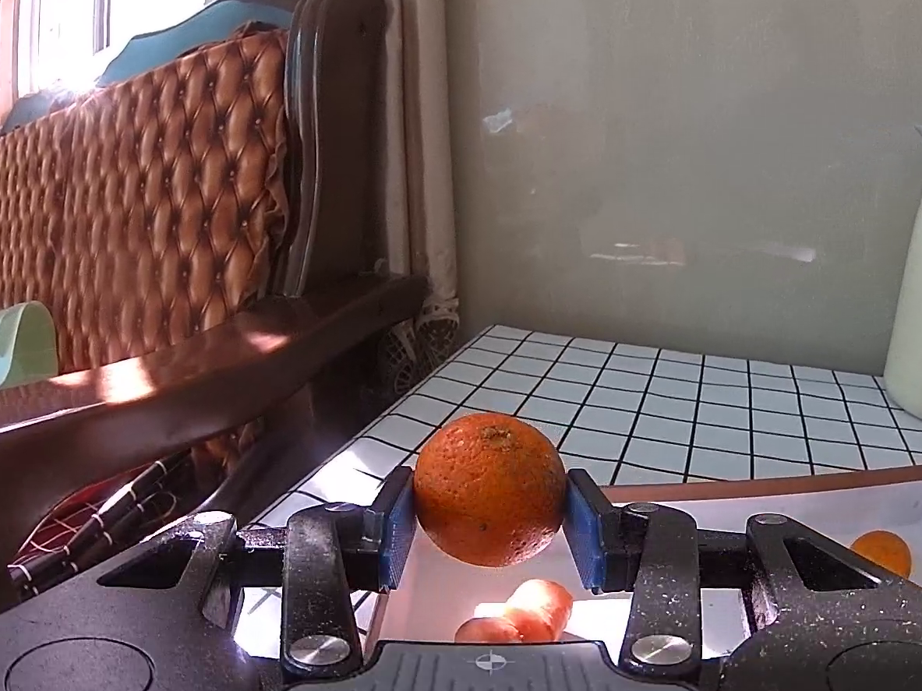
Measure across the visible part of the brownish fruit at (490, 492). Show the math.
Actual size: about 3.8 cm
Endpoints: (490, 413), (490, 566)
Size in pixels = 566 - 413 = 153 px
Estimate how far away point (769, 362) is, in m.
0.578
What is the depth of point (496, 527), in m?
0.127
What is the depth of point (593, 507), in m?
0.112
